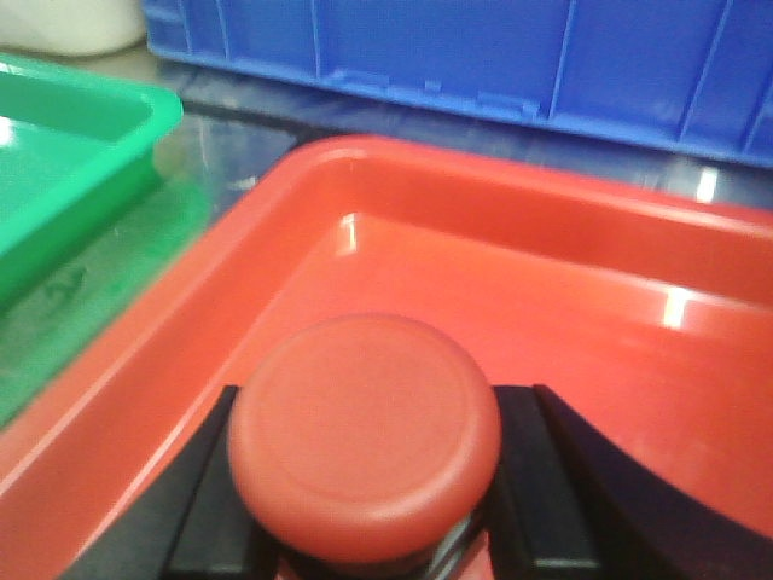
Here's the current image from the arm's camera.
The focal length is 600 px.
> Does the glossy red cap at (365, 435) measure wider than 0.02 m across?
Yes
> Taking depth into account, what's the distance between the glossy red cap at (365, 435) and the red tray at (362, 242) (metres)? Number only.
0.180
